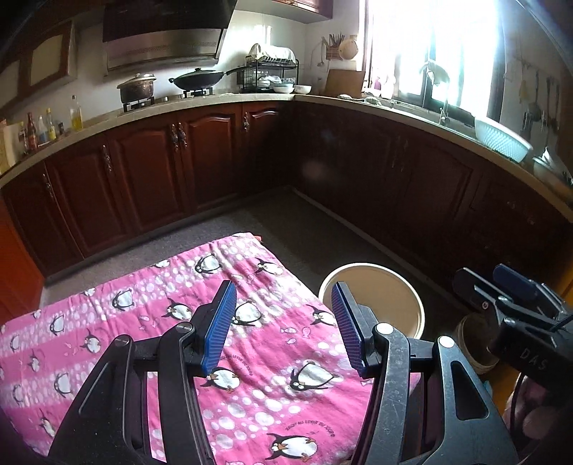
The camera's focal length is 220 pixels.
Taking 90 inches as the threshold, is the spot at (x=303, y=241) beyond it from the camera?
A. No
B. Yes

A.

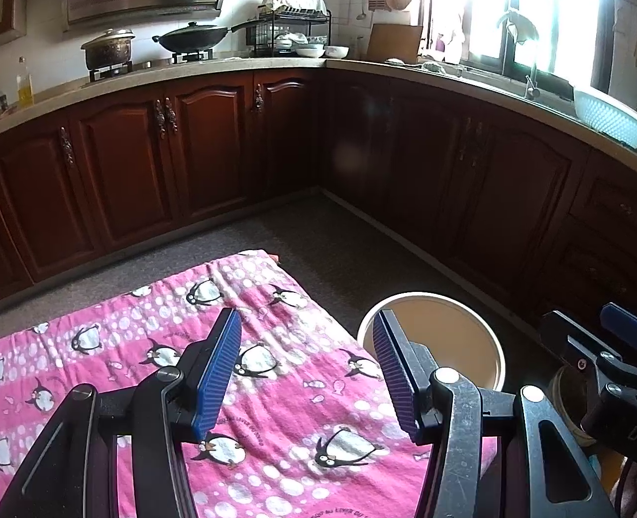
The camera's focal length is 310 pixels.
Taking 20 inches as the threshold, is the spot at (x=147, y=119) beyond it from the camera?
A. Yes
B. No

A.

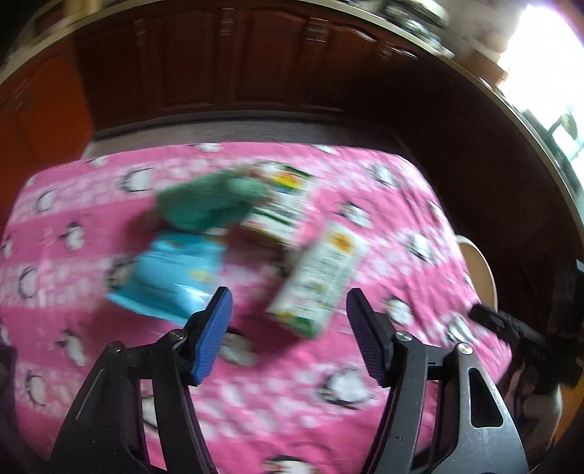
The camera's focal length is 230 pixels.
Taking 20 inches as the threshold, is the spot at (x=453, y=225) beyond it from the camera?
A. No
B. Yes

B.

